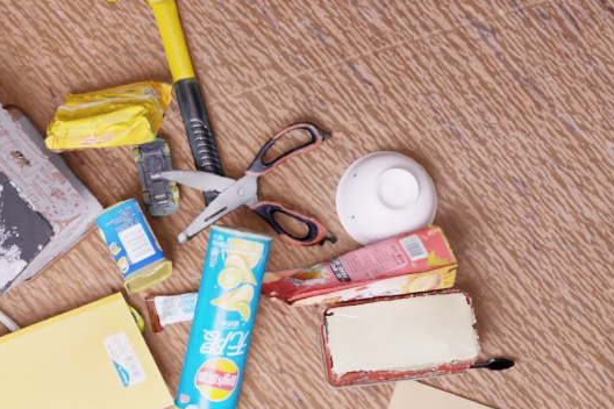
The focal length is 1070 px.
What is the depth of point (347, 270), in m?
1.143
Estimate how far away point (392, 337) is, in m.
1.148
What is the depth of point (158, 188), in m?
1.202
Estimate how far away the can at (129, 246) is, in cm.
118.2
